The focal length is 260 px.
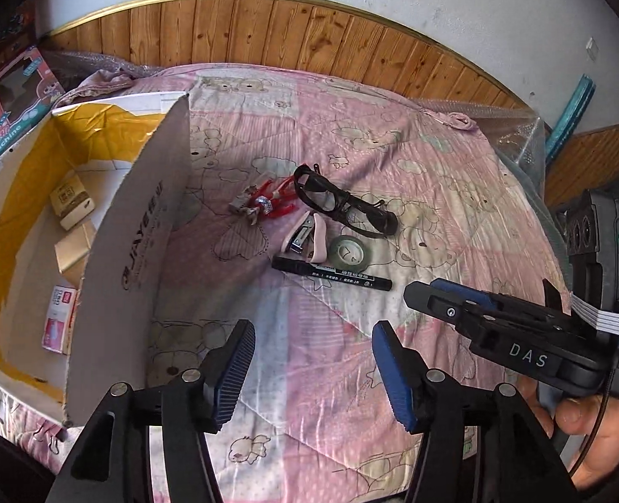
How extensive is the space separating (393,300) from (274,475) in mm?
223

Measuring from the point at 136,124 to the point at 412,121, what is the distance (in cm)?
59.7

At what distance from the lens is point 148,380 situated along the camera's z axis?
0.178 meters

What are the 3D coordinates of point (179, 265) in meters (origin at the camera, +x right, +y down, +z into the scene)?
(-0.135, 0.014, 0.245)

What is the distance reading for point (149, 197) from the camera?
0.184 metres

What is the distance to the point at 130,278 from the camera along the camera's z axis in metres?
0.164

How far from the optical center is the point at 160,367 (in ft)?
0.614

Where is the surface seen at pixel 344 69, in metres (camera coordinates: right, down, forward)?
(0.090, -0.482, 0.556)

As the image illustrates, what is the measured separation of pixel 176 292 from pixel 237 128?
11.57 inches

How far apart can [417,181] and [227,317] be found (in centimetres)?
38.2

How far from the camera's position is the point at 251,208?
0.288 metres

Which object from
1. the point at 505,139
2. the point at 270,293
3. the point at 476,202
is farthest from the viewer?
the point at 505,139

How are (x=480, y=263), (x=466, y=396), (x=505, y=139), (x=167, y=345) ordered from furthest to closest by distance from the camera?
1. (x=505, y=139)
2. (x=480, y=263)
3. (x=167, y=345)
4. (x=466, y=396)

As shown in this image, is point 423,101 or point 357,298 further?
point 423,101

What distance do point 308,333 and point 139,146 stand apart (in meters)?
0.308

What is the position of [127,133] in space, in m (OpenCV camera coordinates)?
(-0.230, -0.150, 0.241)

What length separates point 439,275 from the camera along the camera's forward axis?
316 mm

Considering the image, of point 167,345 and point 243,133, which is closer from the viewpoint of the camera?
point 167,345

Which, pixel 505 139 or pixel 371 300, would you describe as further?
pixel 505 139

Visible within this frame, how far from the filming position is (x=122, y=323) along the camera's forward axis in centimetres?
14.7

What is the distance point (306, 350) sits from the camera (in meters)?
0.230

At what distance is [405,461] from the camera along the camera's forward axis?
0.183 metres

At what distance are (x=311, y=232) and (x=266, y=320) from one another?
0.109 m
